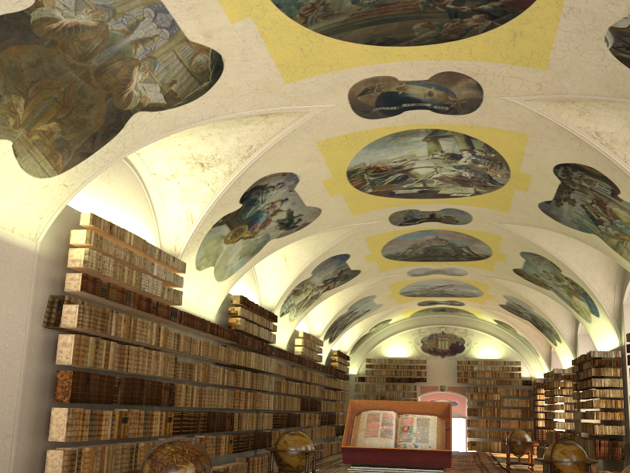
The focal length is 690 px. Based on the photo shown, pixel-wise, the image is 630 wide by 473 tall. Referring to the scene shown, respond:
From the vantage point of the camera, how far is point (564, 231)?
17720 mm

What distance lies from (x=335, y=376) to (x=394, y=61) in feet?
77.7

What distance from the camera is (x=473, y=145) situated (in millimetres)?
14525

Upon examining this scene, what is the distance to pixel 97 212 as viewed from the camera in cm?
1243

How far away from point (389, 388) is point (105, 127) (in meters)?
29.6

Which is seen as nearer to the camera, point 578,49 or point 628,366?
point 578,49

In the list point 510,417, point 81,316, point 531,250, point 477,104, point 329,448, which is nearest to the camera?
point 81,316

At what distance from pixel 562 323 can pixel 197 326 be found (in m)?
17.9

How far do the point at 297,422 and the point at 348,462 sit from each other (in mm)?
17378

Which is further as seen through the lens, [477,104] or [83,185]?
[477,104]

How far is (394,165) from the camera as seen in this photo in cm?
1600

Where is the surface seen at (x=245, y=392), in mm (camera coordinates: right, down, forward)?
(-1894, 4241, 18536)

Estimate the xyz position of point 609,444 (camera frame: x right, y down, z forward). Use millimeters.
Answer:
(8461, 5972, 19196)

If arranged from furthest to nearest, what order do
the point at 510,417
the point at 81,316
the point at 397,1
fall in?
1. the point at 510,417
2. the point at 81,316
3. the point at 397,1

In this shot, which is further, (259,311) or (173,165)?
(259,311)

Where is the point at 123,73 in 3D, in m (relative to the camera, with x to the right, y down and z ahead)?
(-2.67, -2.27, 9.82)

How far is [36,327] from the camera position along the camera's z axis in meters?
10.6

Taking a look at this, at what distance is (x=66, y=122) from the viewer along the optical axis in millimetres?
9824

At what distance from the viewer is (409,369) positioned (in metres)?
38.3

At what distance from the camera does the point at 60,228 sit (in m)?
11.3

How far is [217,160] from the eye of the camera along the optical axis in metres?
13.9

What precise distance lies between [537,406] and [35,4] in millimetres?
34273

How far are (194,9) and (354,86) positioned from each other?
369 centimetres
